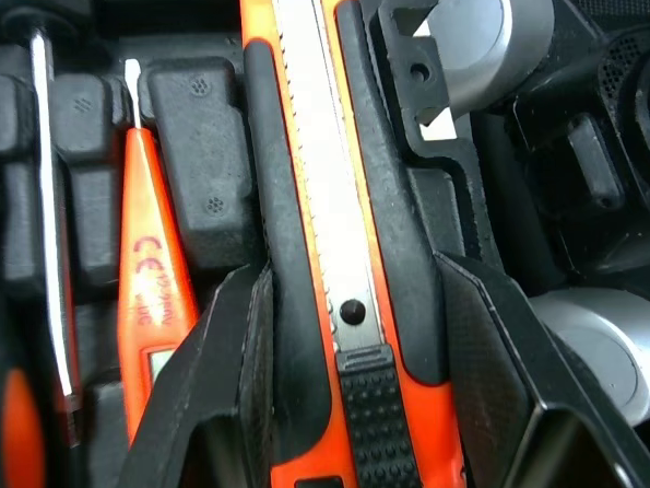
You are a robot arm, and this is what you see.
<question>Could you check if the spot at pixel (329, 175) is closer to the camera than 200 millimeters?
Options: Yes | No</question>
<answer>Yes</answer>
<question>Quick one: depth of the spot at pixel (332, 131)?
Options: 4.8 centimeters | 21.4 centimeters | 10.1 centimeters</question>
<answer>10.1 centimeters</answer>
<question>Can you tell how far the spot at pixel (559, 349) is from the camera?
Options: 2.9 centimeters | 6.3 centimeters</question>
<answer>6.3 centimeters</answer>
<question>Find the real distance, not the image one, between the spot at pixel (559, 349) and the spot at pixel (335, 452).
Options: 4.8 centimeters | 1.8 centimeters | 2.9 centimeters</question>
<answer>4.8 centimeters</answer>
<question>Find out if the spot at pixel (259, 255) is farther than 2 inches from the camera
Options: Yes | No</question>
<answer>Yes</answer>
